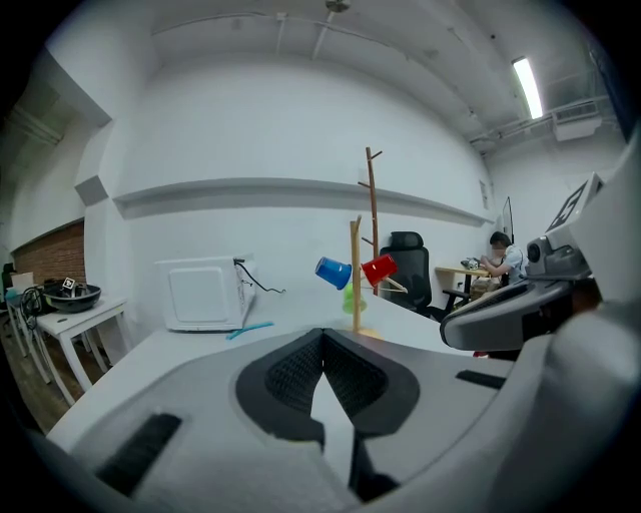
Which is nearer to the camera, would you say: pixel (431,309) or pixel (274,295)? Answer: pixel (274,295)
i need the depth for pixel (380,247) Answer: about 4.4 feet
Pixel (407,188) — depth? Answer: about 4.0 feet
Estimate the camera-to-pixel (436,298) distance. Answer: about 5.4 feet
